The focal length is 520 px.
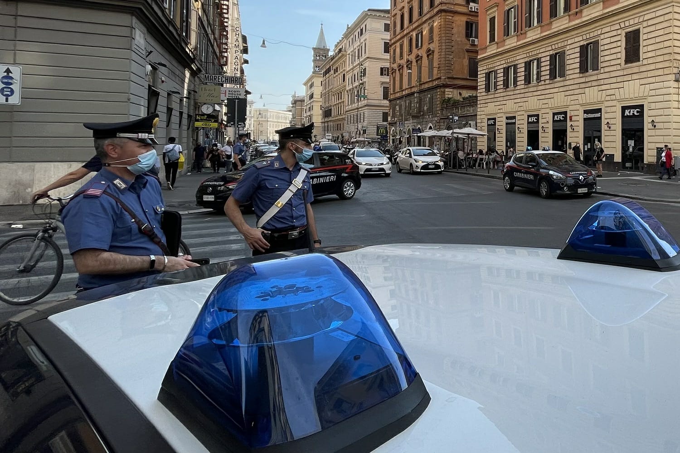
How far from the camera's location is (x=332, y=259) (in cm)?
124

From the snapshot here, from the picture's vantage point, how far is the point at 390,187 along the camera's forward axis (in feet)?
70.4

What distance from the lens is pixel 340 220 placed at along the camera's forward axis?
12.5 m

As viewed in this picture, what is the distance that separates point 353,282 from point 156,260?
2122 mm

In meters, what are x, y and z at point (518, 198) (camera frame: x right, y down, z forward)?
(6.00, -0.94, 17.44)

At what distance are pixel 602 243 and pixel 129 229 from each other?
8.26ft

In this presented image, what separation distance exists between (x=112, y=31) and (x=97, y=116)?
104 inches

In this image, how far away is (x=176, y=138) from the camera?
2848 cm

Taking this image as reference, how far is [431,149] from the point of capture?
102 ft

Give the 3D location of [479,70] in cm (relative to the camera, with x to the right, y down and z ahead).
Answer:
(1159, -1288, 4309)

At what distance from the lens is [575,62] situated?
104 ft

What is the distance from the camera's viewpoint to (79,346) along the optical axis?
1481 millimetres

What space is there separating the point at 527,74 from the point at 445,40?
17.3m

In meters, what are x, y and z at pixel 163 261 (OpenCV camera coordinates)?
(-1.02, 0.21, 3.02)

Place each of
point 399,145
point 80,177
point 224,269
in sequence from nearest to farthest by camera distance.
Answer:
point 224,269 < point 80,177 < point 399,145

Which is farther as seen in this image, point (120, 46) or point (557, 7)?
point (557, 7)

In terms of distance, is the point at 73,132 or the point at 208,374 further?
the point at 73,132

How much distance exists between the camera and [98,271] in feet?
9.20

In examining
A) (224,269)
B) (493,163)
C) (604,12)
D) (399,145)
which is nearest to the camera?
(224,269)

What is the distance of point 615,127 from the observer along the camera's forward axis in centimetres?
2855

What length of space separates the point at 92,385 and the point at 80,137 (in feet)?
54.0

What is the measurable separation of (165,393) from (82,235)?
6.14ft

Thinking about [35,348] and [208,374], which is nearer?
[208,374]
